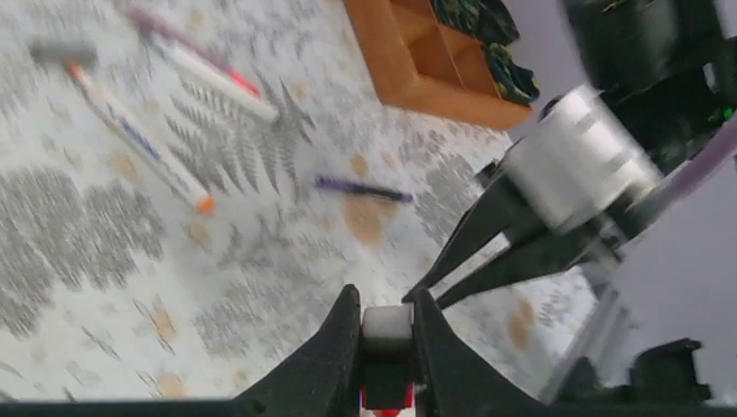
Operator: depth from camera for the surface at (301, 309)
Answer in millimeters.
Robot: about 378 mm
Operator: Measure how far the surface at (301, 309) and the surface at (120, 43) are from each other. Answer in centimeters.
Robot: about 20.8 cm
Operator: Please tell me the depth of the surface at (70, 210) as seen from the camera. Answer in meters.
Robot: about 0.300 m
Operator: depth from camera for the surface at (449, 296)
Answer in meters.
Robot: about 0.331 m
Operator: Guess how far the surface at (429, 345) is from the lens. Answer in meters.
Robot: about 0.101 m
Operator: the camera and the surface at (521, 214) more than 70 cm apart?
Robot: no
